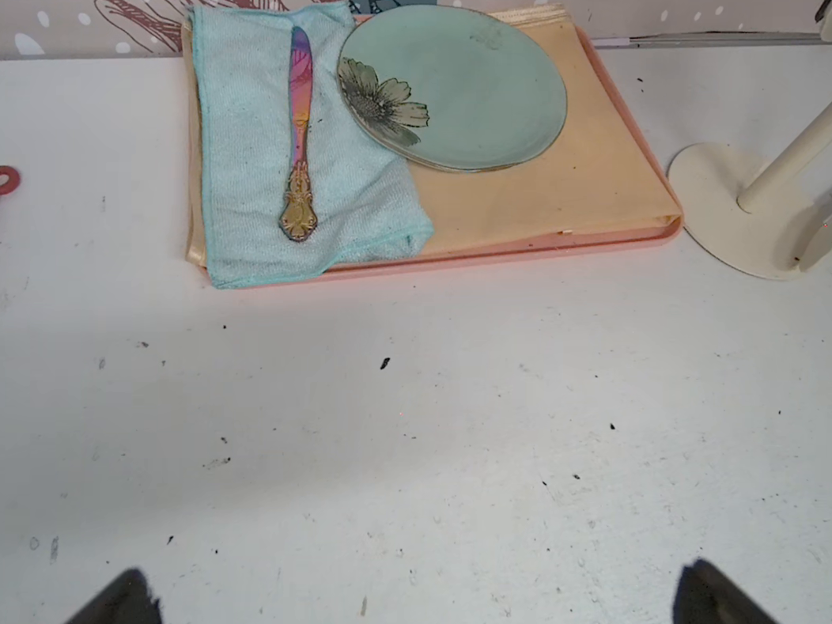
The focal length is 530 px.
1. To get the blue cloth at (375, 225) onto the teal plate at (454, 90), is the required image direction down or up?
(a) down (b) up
b
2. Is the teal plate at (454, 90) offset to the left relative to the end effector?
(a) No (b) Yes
a
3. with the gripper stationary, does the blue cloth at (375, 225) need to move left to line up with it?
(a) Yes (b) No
b
